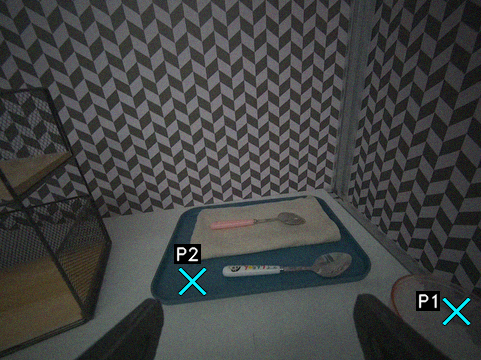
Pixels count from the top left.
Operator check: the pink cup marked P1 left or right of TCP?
right

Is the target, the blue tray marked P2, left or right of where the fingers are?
left

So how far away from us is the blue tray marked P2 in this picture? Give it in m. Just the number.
0.289

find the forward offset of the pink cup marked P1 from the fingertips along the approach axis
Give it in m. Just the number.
0.047

